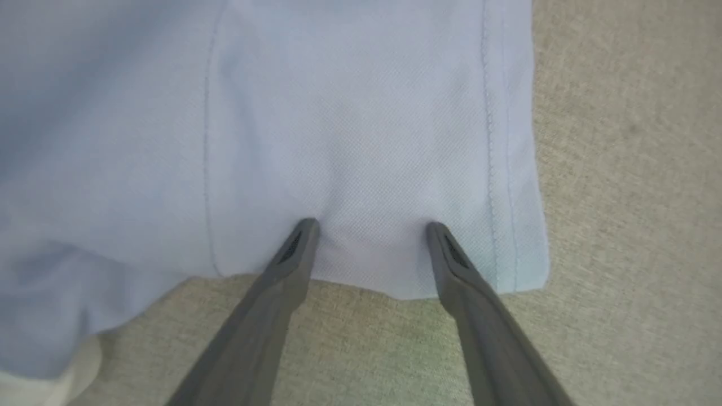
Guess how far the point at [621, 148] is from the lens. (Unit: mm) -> Looks like 111 mm.
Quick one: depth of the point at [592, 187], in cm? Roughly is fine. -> The camera is 11 cm from the point at [592, 187].
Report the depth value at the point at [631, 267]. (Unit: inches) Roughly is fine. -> Its depth is about 5 in.
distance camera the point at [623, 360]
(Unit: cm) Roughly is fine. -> Maybe 12 cm.
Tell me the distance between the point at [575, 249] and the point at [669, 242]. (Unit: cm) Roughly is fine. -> That's roughly 5 cm.
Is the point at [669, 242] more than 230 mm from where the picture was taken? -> Nope
